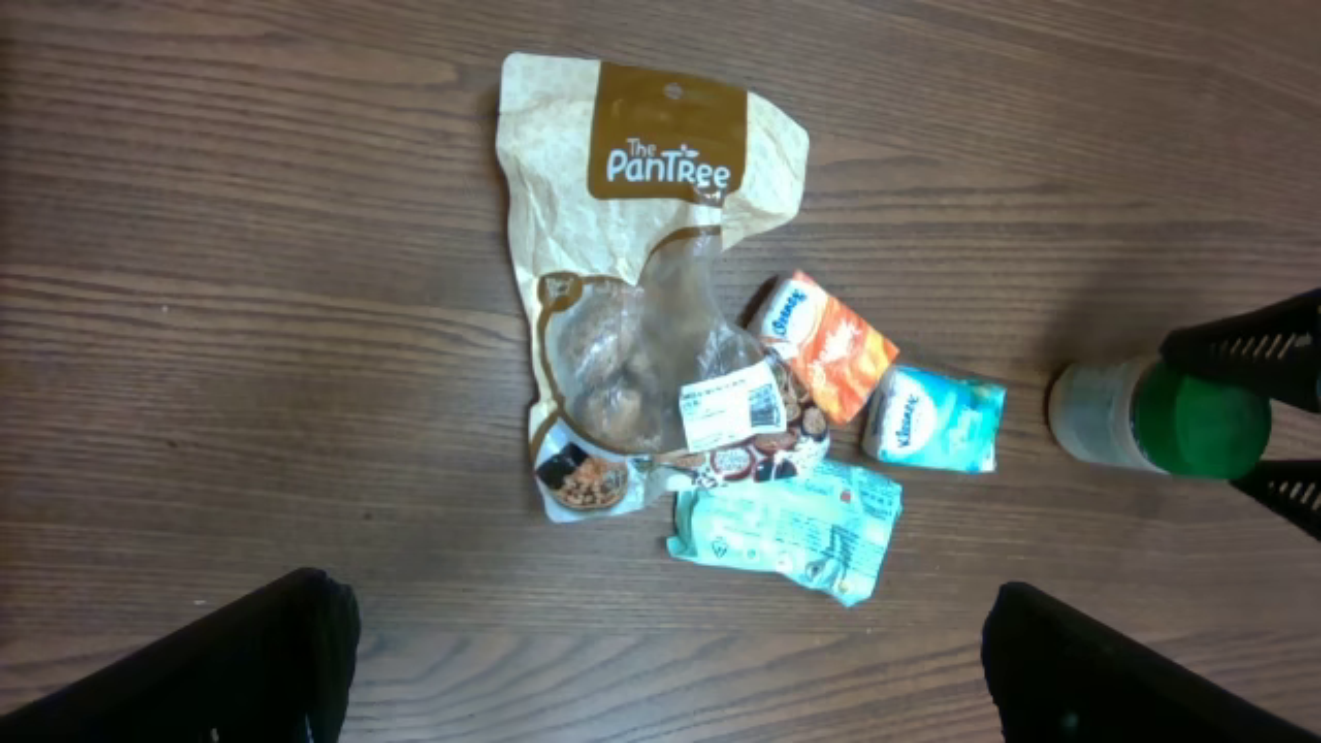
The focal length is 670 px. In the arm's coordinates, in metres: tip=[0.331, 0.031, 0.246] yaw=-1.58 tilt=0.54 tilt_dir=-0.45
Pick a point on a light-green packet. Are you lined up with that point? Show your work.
Light-green packet: pixel (799, 527)
Where the gripper would land: (538, 456)
Error right in the image ≈ 0.132 m
Error up in the image ≈ -0.038 m
Image right, in the arm's axes = (cos(yaw), sin(yaw)) = (cos(-1.58), sin(-1.58)) = (-0.009, -1.000)
Image up, in the arm's axes = (-sin(yaw), cos(yaw)) = (1.000, -0.009)
Move = error right × image right + error up × image up = 0.132 × (-0.009, -1.000) + (-0.038) × (1.000, -0.009) = (-0.039, -0.132) m
New position = tip + move = (0.331, 0.031) + (-0.039, -0.132) = (0.292, -0.101) m
Length of the move = √((-0.039)² + (-0.132)²) = 0.138 m
Lined up (within 0.02 m)? 0.138 ≥ 0.02, so no
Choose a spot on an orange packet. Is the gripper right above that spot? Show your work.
Orange packet: pixel (814, 331)
Where the gripper would land: (538, 456)
Error right in the image ≈ 0.139 m
Error up in the image ≈ 0.063 m
Image right, in the arm's axes = (cos(yaw), sin(yaw)) = (cos(-1.58), sin(-1.58)) = (-0.009, -1.000)
Image up, in the arm's axes = (-sin(yaw), cos(yaw)) = (1.000, -0.009)
Move = error right × image right + error up × image up = 0.139 × (-0.009, -1.000) + 0.063 × (1.000, -0.009) = (0.062, -0.140) m
New position = tip + move = (0.331, 0.031) + (0.062, -0.140) = (0.393, -0.109) m
Length of the move = √(0.062² + (-0.140)²) = 0.153 m
Lined up (within 0.02 m)? 0.153 ≥ 0.02, so no
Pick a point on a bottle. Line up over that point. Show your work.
Bottle: pixel (1140, 415)
Where the gripper would land: (538, 456)
Error right in the image ≈ 0.308 m
Error up in the image ≈ 0.020 m
Image right, in the arm's axes = (cos(yaw), sin(yaw)) = (cos(-1.58), sin(-1.58)) = (-0.009, -1.000)
Image up, in the arm's axes = (-sin(yaw), cos(yaw)) = (1.000, -0.009)
Move = error right × image right + error up × image up = 0.308 × (-0.009, -1.000) + 0.020 × (1.000, -0.009) = (0.017, -0.308) m
New position = tip + move = (0.331, 0.031) + (0.017, -0.308) = (0.348, -0.277) m
Length of the move = √(0.017² + (-0.308)²) = 0.308 m
Lined up before the move (within 0.02 m)? 0.308 ≥ 0.02, so no
